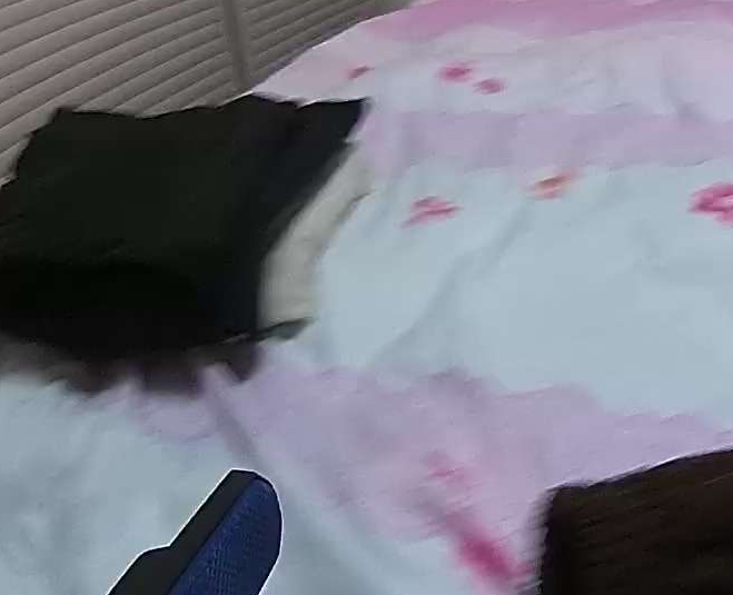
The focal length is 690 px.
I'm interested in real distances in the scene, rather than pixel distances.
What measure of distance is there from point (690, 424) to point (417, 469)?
15.2 centimetres

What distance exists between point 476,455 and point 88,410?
27.1 cm

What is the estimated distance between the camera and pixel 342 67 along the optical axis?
3.208ft

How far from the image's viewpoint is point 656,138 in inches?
23.32

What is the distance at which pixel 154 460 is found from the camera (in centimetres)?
40.1

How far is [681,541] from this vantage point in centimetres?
17.5

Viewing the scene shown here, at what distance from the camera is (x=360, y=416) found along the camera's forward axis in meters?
0.405

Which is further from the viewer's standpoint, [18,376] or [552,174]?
[552,174]

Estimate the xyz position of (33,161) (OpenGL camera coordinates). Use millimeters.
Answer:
(-303, 113, -550)

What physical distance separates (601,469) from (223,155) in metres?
0.356

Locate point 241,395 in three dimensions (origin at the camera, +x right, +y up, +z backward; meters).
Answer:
(-0.083, -0.062, -0.439)

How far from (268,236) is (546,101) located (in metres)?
0.393

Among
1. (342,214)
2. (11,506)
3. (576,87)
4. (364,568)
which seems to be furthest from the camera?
(576,87)

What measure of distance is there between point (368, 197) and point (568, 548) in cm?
46.7

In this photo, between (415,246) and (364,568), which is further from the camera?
(415,246)

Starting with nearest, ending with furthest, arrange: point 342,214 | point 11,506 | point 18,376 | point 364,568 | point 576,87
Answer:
1. point 364,568
2. point 11,506
3. point 18,376
4. point 342,214
5. point 576,87

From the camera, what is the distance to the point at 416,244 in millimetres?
541

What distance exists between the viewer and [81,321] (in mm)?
455

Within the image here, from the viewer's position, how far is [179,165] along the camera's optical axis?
0.512m

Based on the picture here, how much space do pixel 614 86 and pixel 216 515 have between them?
2.342ft

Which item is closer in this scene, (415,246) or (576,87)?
(415,246)

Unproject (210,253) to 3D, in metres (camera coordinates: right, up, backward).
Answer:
(-0.100, 0.027, -0.427)

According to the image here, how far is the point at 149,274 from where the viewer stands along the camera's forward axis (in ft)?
1.361
